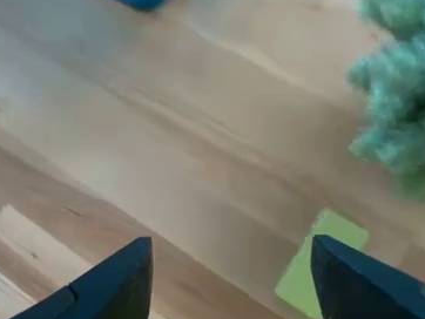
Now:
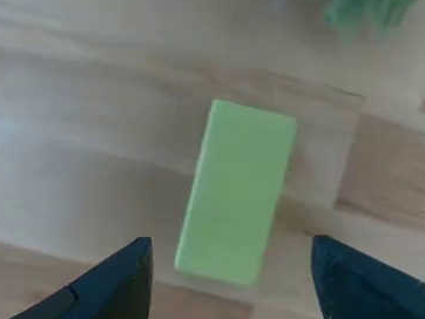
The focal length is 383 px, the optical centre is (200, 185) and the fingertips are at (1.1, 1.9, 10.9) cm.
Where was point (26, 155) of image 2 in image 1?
[212, 206]
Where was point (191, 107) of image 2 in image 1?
[312, 208]
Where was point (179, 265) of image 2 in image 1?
[277, 292]
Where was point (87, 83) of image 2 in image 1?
[259, 180]
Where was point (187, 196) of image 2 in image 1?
[292, 256]
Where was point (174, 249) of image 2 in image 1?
[274, 283]
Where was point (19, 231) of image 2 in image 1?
[189, 242]
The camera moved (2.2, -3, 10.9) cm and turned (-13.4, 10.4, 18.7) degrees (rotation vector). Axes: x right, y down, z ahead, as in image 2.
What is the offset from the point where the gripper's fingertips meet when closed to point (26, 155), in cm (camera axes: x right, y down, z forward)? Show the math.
Match in image 1: (212, 206)
Lens distortion: small
Corrected for the turn = (212, 206) rotated by (13.4, -10.4, -18.7) degrees = (134, 123)
Shift in x = 134 - 26 = 108 px
Pixels from centre = 134 - 200 = -66 px
Depth = (focal length * move right - pixels from centre * move ahead) / shift = (383 * 2.2 - (-66) * 10.9) / 108 = (842.6 - (-719.4)) / 108 = 1562 / 108 = 14.5 cm
Right of the camera = (x - centre x) * depth / focal length = (26 - 200) * 14.5 / 383 = -6.6 cm
Down from the camera = (y - centre y) * depth / focal length = (155 - 185) * 14.5 / 383 = -1.1 cm
From the fingertips = (right, down, depth) - fingertips = (-6.6, -1.1, 14.5) - (1.1, 1.9, 10.9) = (-7.7, -3.0, 3.6) cm
Would closing now pinch that exact spot? no
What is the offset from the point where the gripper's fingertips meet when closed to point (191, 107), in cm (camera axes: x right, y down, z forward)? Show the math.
Match in image 1: (312, 208)
Lens distortion: small
Corrected for the turn = (312, 208) rotated by (13.4, -10.4, -18.7) degrees = (229, 94)
Shift in x = 229 - 191 = 38 px
Pixels from centre = 229 - 200 = 29 px
Depth = (focal length * move right - pixels from centre * move ahead) / shift = (383 * 2.2 - 29 * 10.9) / 38 = (842.6 - 316.1) / 38 = 526.5 / 38 = 13.9 cm
Right of the camera = (x - centre x) * depth / focal length = (191 - 200) * 13.9 / 383 = -0.3 cm
Down from the camera = (y - centre y) * depth / focal length = (107 - 185) * 13.9 / 383 = -2.8 cm
From the fingertips = (right, down, depth) - fingertips = (-0.3, -2.8, 13.9) - (1.1, 1.9, 10.9) = (-1.4, -4.7, 3.0) cm
Would closing now pinch that exact spot? no
